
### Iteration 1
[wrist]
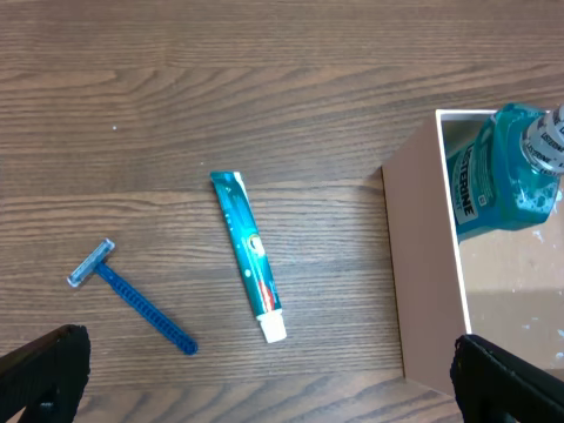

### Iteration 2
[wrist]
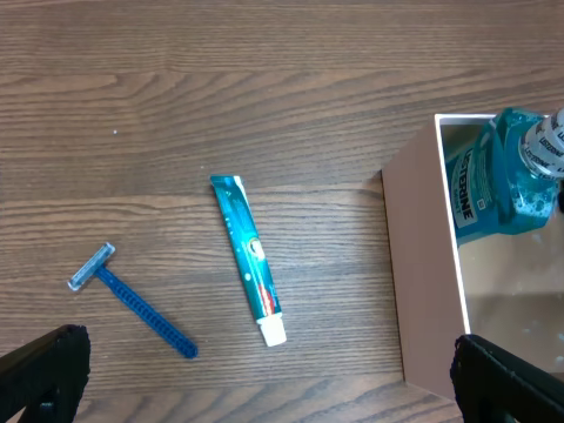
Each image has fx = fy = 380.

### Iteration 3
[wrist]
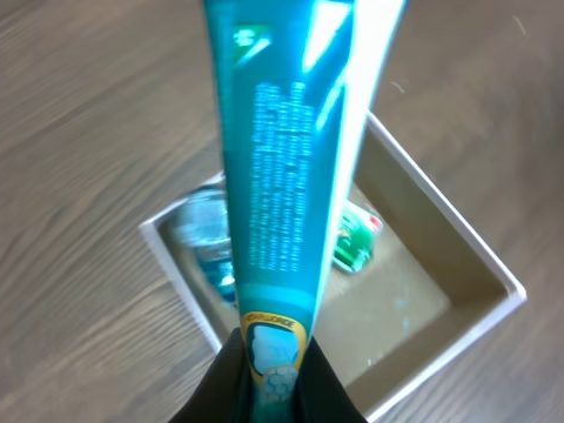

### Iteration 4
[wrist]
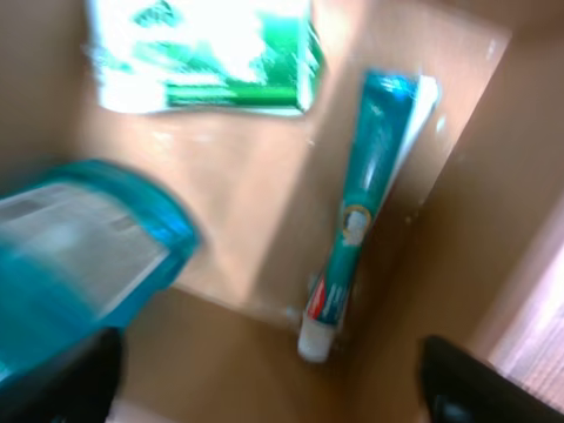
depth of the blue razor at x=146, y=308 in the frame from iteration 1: 29.5 cm.
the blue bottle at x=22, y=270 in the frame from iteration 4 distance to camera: 10.7 cm.
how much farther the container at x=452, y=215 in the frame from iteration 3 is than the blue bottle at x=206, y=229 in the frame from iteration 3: 8.4 cm.
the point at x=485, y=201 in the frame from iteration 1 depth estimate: 23.6 cm.
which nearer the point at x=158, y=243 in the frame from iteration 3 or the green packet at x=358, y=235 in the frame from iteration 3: The point at x=158, y=243 in the frame from iteration 3.
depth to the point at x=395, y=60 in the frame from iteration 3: 42.9 cm.
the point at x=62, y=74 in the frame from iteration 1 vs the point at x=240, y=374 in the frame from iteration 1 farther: The point at x=62, y=74 in the frame from iteration 1.
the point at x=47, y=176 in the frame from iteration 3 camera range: 37.6 cm.
